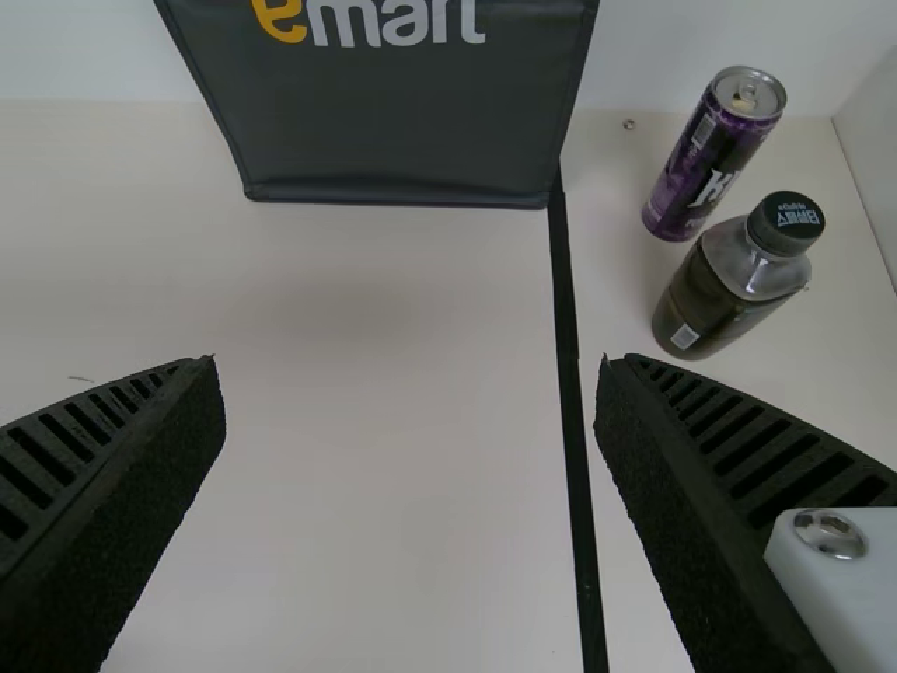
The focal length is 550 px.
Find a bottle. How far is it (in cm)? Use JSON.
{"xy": [746, 265], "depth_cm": 36.0}
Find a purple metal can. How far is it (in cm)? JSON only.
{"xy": [739, 108], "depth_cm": 39.5}
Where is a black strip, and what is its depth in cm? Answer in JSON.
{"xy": [562, 274], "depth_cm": 50.6}
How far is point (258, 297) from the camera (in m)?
0.490
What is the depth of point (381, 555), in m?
0.401
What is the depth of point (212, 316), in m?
0.482
